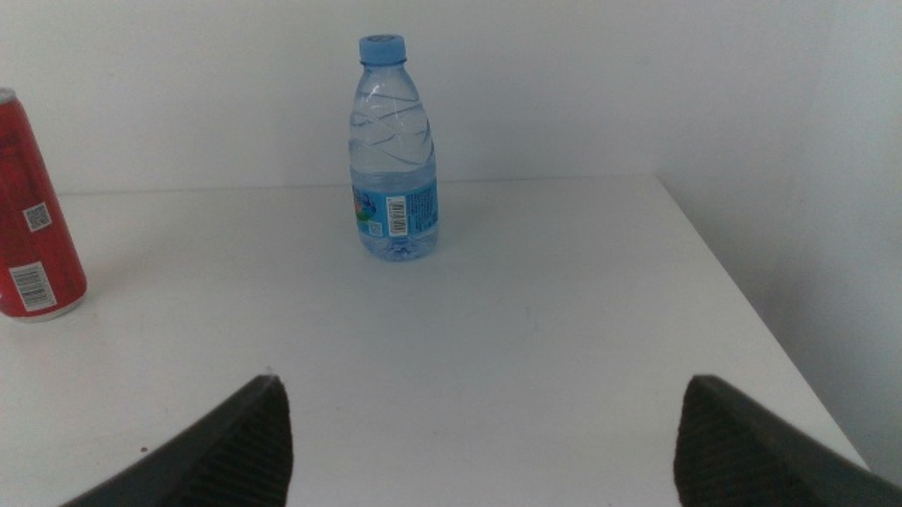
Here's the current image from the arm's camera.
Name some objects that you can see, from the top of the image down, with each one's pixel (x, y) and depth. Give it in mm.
clear plastic water bottle: [393, 179]; 470 mm
red soda can: [42, 278]; 435 mm

